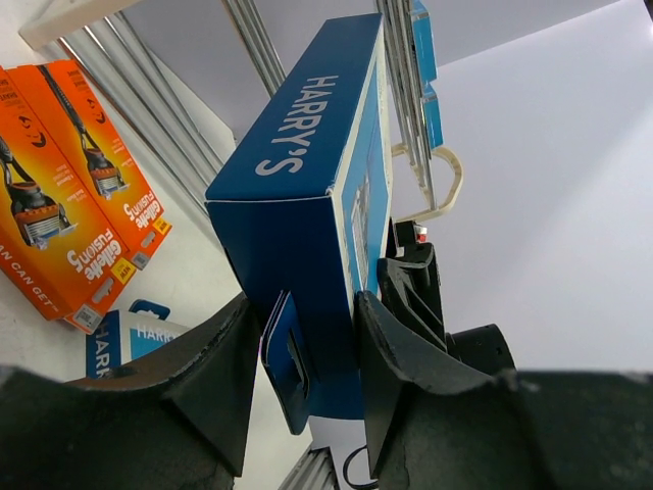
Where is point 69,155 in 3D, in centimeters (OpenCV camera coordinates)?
(-22.3, -8.2, 34.7)

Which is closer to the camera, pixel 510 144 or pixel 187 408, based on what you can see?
pixel 187 408

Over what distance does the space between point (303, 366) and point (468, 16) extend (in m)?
0.86

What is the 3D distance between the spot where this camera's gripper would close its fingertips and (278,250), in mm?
46

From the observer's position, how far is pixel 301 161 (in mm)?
106

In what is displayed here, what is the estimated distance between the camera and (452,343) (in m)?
0.33

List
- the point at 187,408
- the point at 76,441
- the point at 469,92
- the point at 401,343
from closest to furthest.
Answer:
the point at 76,441
the point at 187,408
the point at 401,343
the point at 469,92

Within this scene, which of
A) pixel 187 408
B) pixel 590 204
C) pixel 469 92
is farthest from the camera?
pixel 469 92

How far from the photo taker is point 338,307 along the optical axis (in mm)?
119

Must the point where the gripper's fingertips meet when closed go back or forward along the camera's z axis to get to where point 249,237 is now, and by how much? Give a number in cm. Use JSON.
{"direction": "back", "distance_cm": 4.4}

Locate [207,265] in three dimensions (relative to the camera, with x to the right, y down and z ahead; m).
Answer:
(-0.174, 0.024, 0.597)

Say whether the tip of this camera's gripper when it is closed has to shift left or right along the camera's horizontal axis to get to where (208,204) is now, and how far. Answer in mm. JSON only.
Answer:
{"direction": "left", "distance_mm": 24}

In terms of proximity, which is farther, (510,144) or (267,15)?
(510,144)

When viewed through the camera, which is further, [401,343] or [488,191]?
[488,191]

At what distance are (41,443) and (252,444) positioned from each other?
58.4cm

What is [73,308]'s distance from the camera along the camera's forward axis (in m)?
0.30

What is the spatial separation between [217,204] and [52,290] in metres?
0.26

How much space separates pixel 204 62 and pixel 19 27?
0.36 m

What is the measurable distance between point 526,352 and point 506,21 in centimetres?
67.8

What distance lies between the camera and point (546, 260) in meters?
0.82

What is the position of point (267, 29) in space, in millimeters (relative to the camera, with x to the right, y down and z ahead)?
(-94, -367, 664)

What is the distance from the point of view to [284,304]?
0.11 metres

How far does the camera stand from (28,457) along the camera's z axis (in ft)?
0.12

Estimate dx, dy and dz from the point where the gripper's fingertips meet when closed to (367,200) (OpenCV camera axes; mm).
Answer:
(23, -37, 14)

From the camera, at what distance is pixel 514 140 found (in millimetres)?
862

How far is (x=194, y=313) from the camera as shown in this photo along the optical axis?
1.702 feet

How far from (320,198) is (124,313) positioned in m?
0.31
